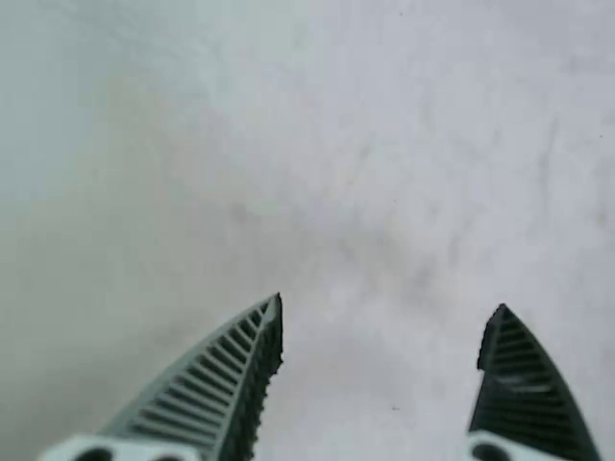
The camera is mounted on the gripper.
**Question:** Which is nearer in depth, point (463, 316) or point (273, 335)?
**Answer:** point (273, 335)

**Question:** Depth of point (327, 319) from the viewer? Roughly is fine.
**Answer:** around 16 centimetres

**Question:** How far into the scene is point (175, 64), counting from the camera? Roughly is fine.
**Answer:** around 17 centimetres

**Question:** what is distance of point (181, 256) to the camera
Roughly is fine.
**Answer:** around 17 centimetres

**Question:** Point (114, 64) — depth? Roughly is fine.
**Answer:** around 18 centimetres

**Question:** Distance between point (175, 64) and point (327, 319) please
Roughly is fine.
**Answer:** around 12 centimetres

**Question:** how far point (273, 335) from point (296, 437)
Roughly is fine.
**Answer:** around 6 centimetres

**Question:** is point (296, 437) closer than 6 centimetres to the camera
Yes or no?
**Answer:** no

